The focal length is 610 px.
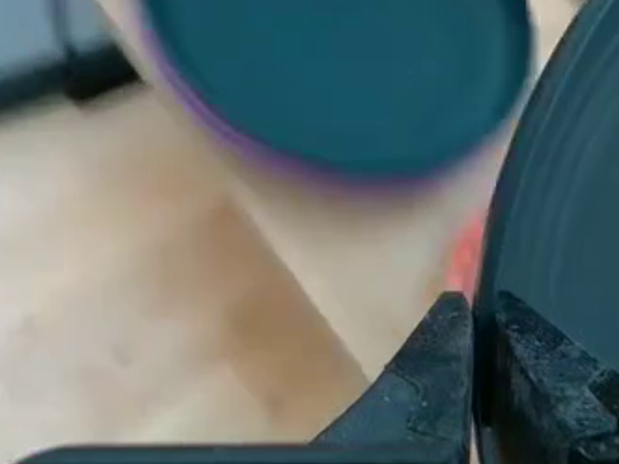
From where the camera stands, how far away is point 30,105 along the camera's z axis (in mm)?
423

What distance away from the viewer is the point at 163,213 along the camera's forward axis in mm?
421

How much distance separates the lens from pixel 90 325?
0.39 meters

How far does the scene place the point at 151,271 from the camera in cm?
40.6

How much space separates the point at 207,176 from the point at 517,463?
1.250 feet

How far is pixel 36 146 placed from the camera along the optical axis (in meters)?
0.41

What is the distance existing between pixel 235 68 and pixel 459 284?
0.469 feet

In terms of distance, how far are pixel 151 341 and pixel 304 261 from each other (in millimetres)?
154

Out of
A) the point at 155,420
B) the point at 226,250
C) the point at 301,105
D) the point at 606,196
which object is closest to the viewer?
the point at 606,196

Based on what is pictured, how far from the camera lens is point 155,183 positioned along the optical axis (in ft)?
1.40

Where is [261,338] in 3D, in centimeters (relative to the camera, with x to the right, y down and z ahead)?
(-2.9, 6.9, 40.9)

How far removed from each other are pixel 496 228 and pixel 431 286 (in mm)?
196

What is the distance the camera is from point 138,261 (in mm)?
406

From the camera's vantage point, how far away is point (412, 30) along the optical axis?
0.31 m

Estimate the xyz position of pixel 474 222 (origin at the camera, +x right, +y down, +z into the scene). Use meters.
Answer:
(0.088, -0.005, 0.311)

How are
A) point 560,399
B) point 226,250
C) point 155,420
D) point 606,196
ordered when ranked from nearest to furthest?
point 560,399
point 606,196
point 155,420
point 226,250

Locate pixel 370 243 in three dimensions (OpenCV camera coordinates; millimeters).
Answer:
(30, 5, 291)

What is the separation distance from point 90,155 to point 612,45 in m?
0.37

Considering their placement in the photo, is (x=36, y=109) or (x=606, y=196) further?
(x=36, y=109)

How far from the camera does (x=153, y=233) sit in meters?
0.41

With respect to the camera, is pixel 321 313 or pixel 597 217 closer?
pixel 597 217

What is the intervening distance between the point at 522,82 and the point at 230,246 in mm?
223

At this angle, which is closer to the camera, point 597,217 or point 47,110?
point 597,217
